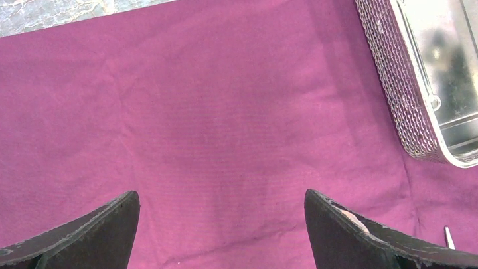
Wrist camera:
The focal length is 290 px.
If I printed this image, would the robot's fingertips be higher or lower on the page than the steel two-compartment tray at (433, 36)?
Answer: lower
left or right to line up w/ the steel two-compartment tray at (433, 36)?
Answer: right
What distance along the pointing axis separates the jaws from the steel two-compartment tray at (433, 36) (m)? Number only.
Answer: 0.256
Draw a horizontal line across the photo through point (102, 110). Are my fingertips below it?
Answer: yes
